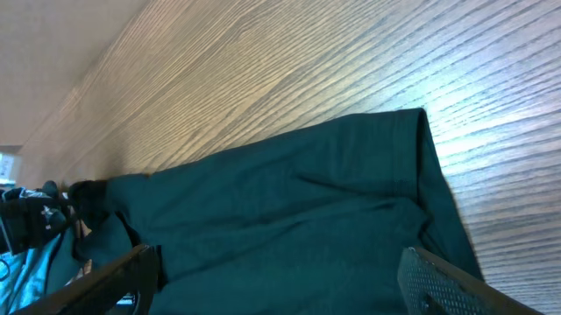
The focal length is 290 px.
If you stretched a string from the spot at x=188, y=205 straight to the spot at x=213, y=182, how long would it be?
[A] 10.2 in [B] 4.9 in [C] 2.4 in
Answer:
[C]
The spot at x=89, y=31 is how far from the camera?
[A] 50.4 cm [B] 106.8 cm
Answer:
[A]
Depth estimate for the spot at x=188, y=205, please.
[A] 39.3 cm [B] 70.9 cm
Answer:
[A]
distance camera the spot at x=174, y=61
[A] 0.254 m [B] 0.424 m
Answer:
[B]
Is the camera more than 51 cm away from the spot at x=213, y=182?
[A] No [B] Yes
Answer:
[A]
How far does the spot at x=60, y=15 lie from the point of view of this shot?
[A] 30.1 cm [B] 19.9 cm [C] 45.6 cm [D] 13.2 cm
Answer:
[C]
